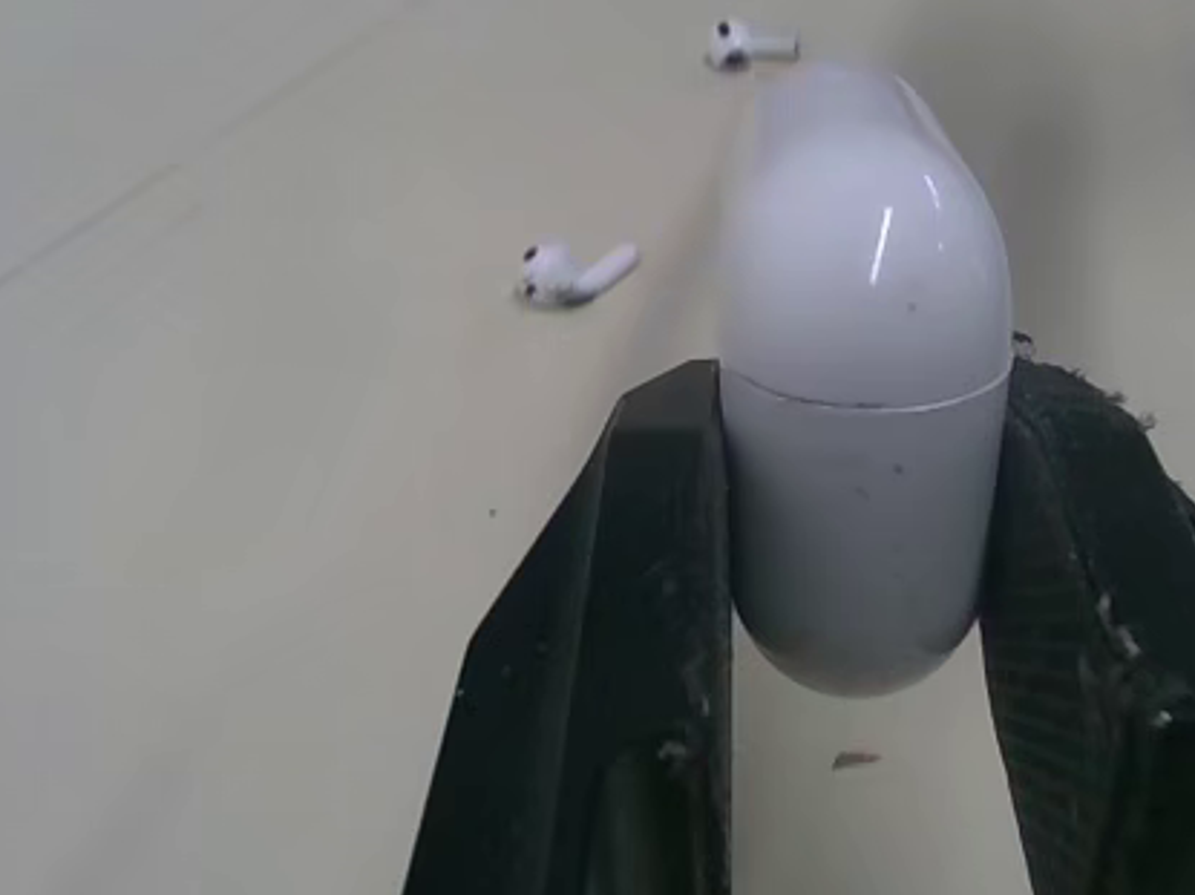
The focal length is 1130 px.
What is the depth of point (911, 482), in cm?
7.5
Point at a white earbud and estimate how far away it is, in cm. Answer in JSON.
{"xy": [554, 280], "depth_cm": 25.1}
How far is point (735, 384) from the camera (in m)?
0.078
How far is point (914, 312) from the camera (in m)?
0.072
